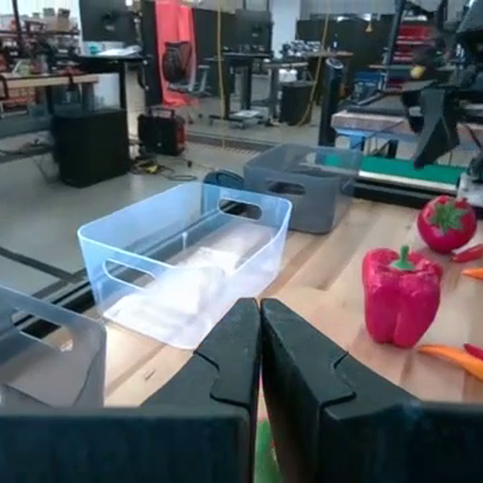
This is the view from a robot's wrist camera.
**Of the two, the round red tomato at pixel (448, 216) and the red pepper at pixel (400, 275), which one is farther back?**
the round red tomato

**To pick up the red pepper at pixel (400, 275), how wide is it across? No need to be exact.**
approximately 6 centimeters

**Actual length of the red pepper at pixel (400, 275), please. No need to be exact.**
approximately 8 centimeters

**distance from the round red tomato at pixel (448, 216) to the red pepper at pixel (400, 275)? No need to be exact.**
approximately 22 centimeters

